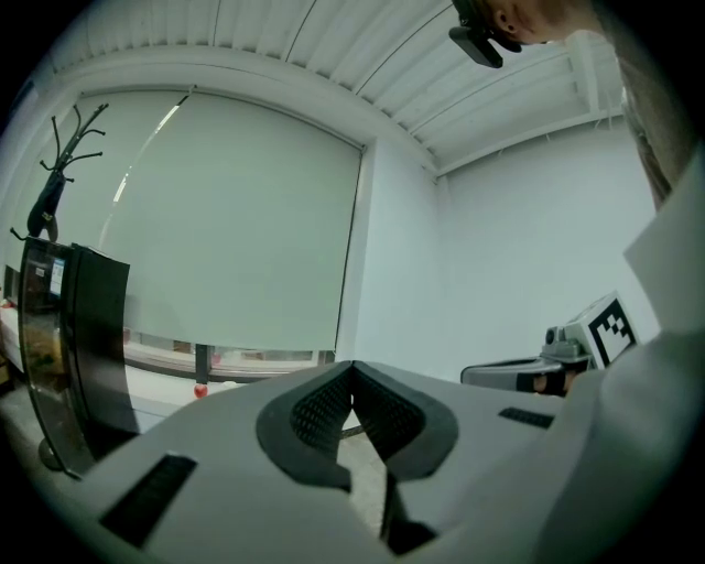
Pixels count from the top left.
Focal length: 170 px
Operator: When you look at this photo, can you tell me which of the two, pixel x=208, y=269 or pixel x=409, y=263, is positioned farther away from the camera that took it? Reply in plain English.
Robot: Pixel x=409, y=263 is further away.
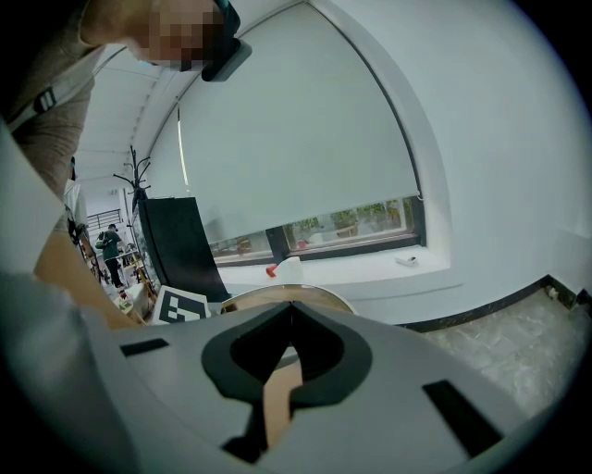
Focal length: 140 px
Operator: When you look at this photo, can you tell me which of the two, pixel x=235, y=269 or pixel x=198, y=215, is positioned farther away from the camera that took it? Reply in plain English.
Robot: Pixel x=235, y=269 is further away.
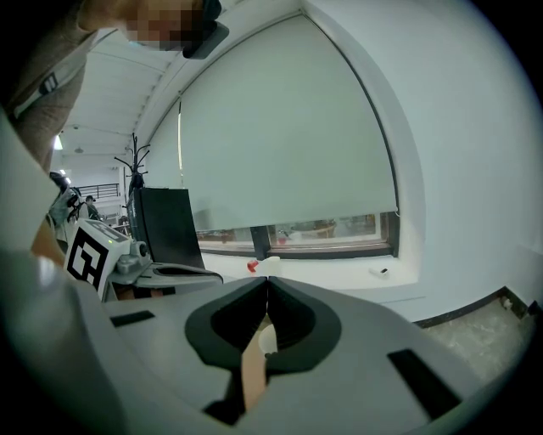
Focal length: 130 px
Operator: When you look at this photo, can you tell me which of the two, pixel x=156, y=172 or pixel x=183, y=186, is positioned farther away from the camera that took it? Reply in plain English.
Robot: Pixel x=156, y=172 is further away.
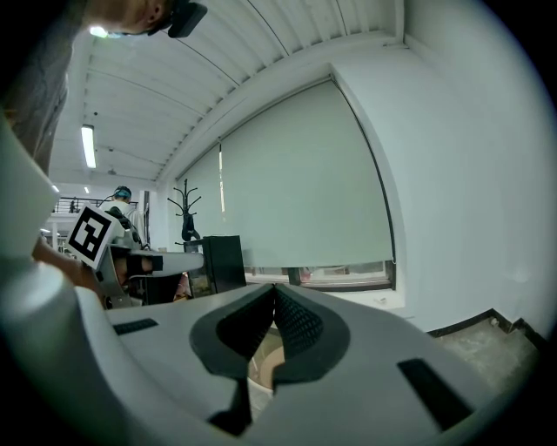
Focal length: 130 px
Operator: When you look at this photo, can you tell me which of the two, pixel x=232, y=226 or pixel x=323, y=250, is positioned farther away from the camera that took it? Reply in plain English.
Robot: Pixel x=232, y=226 is further away.
